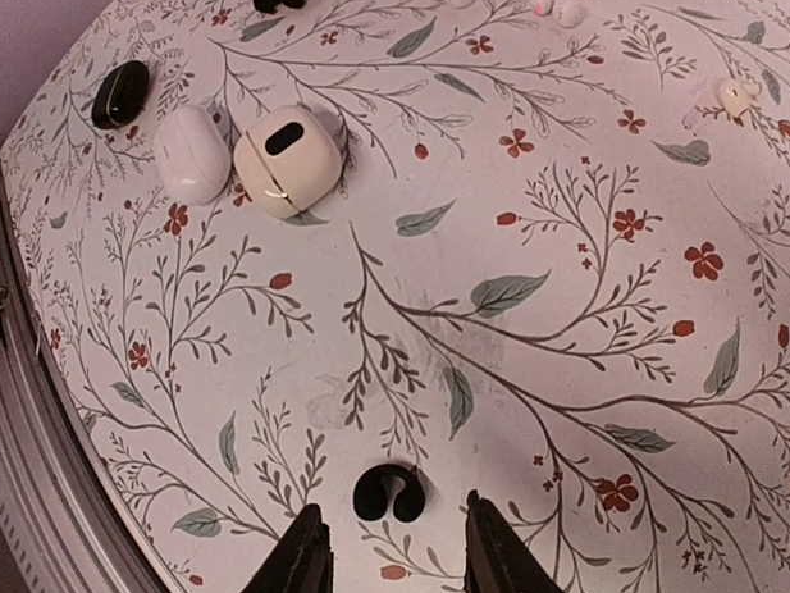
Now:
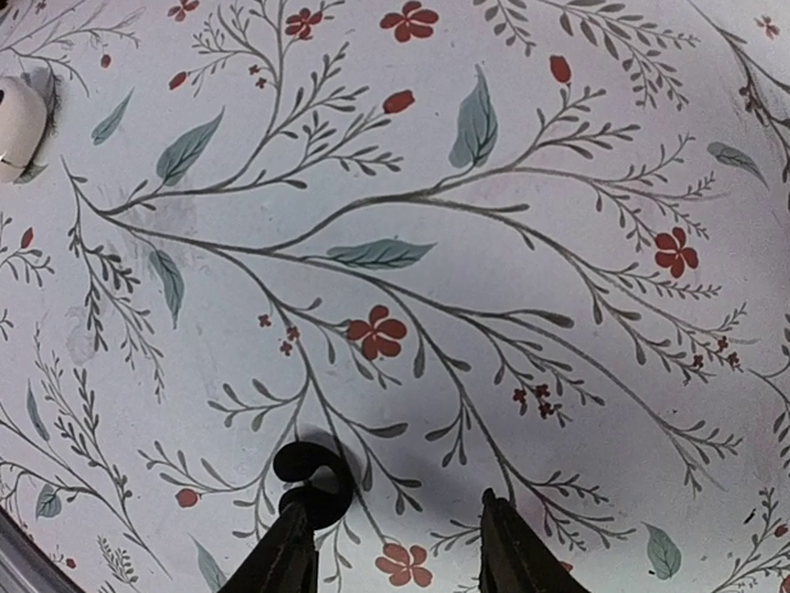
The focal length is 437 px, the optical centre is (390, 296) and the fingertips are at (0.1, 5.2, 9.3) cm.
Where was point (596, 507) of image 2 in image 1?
out of view
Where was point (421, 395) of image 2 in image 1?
[629, 541]
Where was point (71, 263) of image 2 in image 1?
[340, 333]
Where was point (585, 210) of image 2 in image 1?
[766, 443]
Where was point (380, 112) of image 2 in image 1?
[670, 331]
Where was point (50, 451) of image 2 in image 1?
[233, 483]
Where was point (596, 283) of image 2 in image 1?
[755, 493]
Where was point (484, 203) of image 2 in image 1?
[713, 422]
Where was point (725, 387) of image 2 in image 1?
out of view
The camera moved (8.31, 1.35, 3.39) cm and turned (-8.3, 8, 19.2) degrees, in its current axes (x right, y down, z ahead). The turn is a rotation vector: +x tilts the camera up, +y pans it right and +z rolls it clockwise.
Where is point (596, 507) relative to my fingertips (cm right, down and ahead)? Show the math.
Match in image 1: out of view, so can't triangulate
Estimated depth ≈ 10.8 cm
Right of the camera ≈ 6.0 cm
Down from the camera ≈ 6.2 cm
Offset = (right, down, depth) − fingertips = (6.0, 6.2, 10.8) − (0.1, 5.2, 9.3) = (5.9, 1.0, 1.5) cm
Between the fingers? no
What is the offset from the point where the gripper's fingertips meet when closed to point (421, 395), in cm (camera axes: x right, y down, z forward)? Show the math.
Match in image 1: (629, 541)
Lens distortion: too large to triangulate
Estimated depth ≈ 11.7 cm
Right of the camera = (x − centre x) × depth ÷ focal length = (421 − 390) × 11.7 ÷ 437 = 0.8 cm
Down from the camera = (y − centre y) × depth ÷ focal length = (395 − 296) × 11.7 ÷ 437 = 2.7 cm
Offset = (right, down, depth) − fingertips = (0.8, 2.7, 11.7) − (0.1, 5.2, 9.3) = (0.7, -2.5, 2.4) cm
Between the fingers? no
